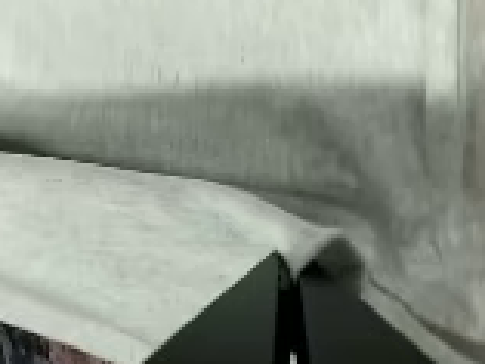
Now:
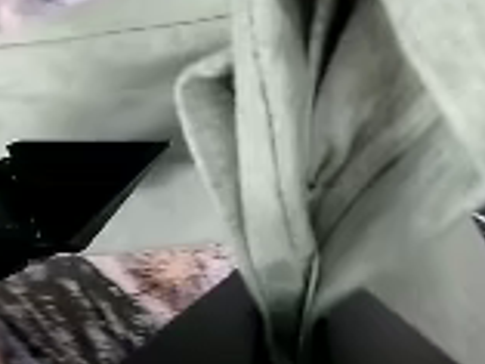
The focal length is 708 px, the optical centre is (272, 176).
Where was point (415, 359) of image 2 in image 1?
on the gripper
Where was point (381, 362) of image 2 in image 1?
on the gripper
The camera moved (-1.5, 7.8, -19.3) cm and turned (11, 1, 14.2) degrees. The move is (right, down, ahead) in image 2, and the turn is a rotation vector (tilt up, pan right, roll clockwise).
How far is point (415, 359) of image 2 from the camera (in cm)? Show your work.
In image 1: it moves with the camera, so can't triangulate
Depth by eye ~ 11.1 cm
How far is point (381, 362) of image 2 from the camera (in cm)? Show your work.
In image 1: it moves with the camera, so can't triangulate
Depth by eye ~ 10.8 cm
